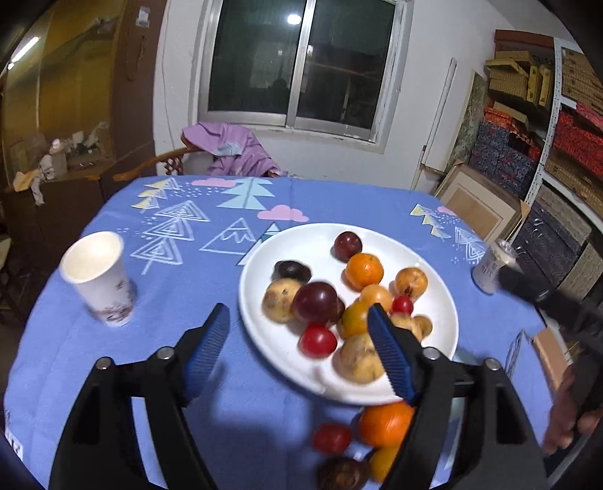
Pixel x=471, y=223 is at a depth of 106.0cm.
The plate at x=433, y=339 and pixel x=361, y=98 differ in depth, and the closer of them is the plate at x=433, y=339.
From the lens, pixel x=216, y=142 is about 91.0cm away.
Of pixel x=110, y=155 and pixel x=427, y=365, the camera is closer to pixel x=427, y=365.
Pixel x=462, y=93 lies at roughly 95.3cm from the camera.
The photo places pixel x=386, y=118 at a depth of 120.7cm.
